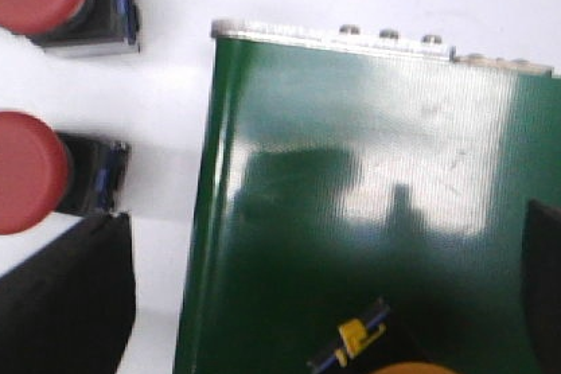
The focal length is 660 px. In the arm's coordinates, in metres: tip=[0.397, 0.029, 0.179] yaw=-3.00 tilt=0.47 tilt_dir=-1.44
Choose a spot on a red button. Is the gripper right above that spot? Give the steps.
Red button: at (4, 168)
Spot straight below the gripper: (315, 242)
Error right in the image ≈ -0.097 m
Error up in the image ≈ 0.021 m
Image right, in the arm's axes = (cos(yaw), sin(yaw)) = (cos(-3.00), sin(-3.00)) = (-0.990, -0.141)
Image up, in the arm's axes = (-sin(yaw), cos(yaw)) = (0.141, -0.990)
Move = error right · image right + error up · image up = -0.097 · (-0.990, -0.141) + 0.021 · (0.141, -0.990) = (0.099, -0.007) m
Target = tip + move = (0.397, 0.029) + (0.099, -0.007) = (0.496, 0.022) m
Distance to move = √(0.099² + (-0.007)²) = 0.099 m
Lined up (within 0.02 m)? 0.099 ≥ 0.02, so no
